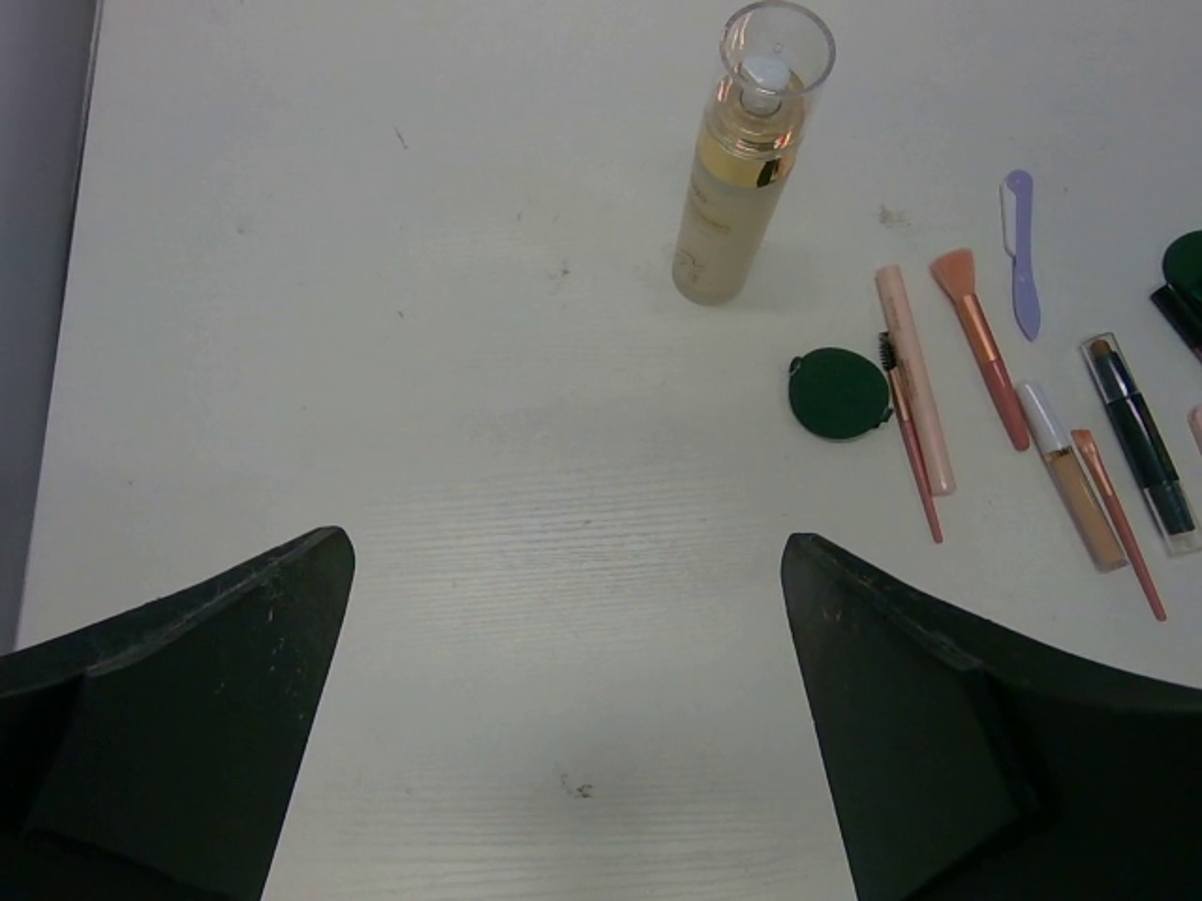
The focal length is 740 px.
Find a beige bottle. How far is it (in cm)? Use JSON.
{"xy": [778, 45], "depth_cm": 26.1}
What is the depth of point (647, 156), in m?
0.434
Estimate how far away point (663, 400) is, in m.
0.396
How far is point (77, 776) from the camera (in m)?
0.072
